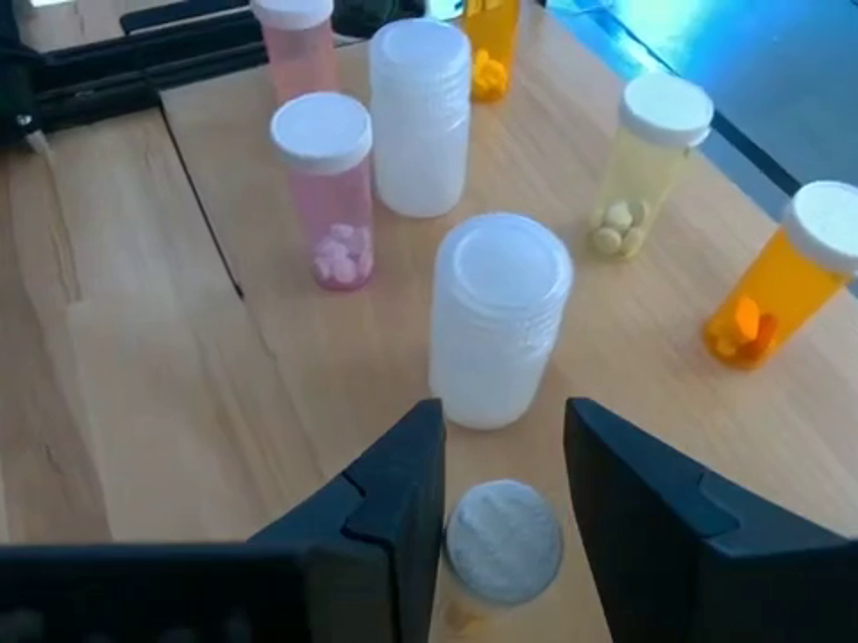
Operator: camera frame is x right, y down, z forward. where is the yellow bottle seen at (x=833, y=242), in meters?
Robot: [0.094, -0.020, 0.143]
